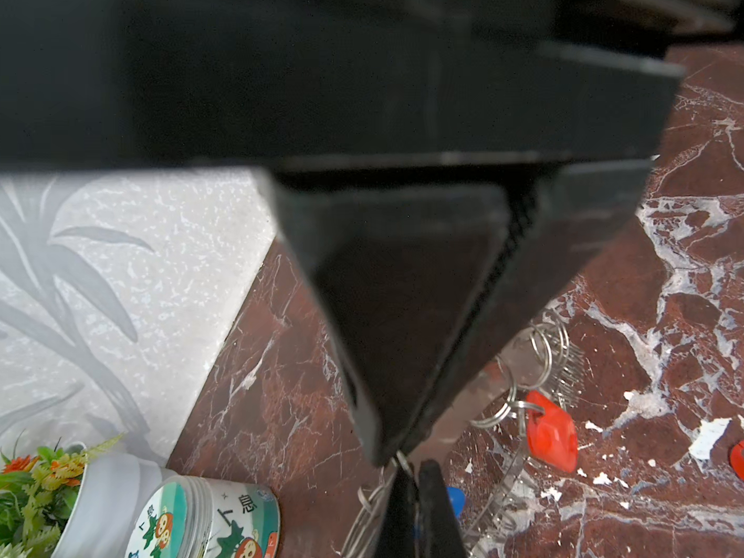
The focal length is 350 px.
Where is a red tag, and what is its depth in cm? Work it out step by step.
Position in the image: (552, 433)
Edges: (527, 432), (575, 431)
Span in pixels = √((575 − 527)² + (432 − 431)²) = 48 px
Actual span ≈ 3.1 cm
Distance from the camera = focal length × actual span / span in pixels = 350 × 3.1 / 48 = 22.6 cm
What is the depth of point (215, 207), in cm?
56.1
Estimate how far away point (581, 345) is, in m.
0.256
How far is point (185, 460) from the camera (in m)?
0.442
